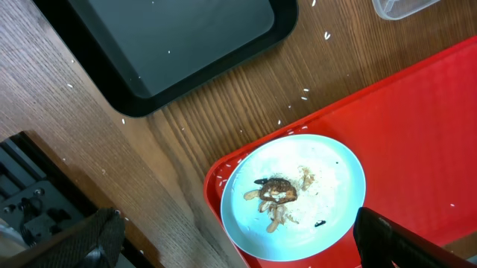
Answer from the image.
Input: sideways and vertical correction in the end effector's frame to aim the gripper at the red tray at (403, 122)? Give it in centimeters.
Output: Right 20.9 cm, down 4.8 cm
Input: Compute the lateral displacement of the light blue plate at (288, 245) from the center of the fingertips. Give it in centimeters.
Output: Right 7.0 cm
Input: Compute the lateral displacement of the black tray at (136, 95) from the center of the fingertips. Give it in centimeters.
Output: Left 10.6 cm
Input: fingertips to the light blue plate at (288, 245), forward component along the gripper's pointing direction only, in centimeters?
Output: ~16.3 cm
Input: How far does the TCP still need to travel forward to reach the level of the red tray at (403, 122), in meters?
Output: ~0.210 m
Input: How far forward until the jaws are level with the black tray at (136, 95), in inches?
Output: ~6.8 in
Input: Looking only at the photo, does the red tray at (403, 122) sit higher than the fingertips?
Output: Yes
